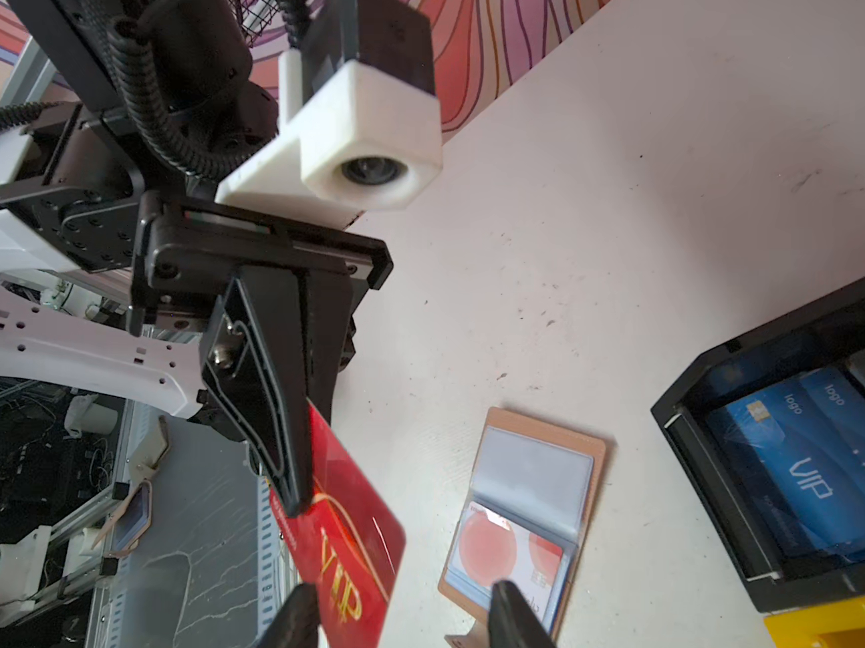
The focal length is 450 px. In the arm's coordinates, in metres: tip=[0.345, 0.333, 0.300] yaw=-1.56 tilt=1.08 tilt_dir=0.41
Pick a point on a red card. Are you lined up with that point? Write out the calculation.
Red card: pixel (344, 538)
Spot straight below the gripper: (649, 599)
Error right in the image ≈ -0.033 m
Error up in the image ≈ 0.016 m
Image right, in the arm's axes = (cos(yaw), sin(yaw)) = (cos(-1.56), sin(-1.56)) = (0.011, -1.000)
Image up, in the arm's axes = (-sin(yaw), cos(yaw)) = (1.000, 0.011)
Move = error right · image right + error up · image up = -0.033 · (0.011, -1.000) + 0.016 · (1.000, 0.011) = (0.016, 0.033) m
New position = tip + move = (0.345, 0.333) + (0.016, 0.033) = (0.361, 0.366) m
Length of the move = √(0.016² + 0.033²) = 0.037 m
Lined up (within 0.02 m)? 0.037 ≥ 0.02, so no
